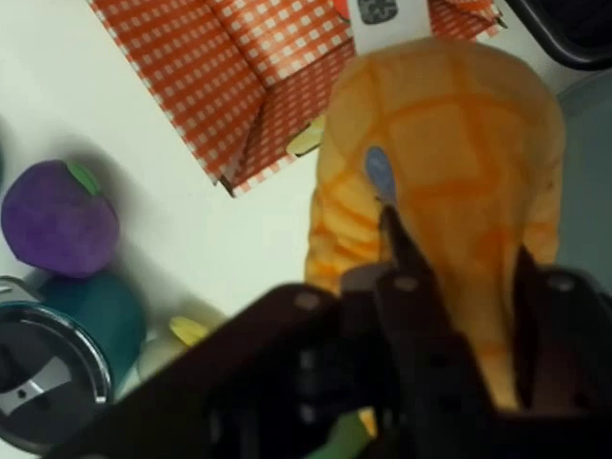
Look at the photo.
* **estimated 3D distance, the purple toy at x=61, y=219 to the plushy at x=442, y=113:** 36.4 cm
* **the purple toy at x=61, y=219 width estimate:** 7.2 cm
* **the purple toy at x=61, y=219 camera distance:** 46.5 cm
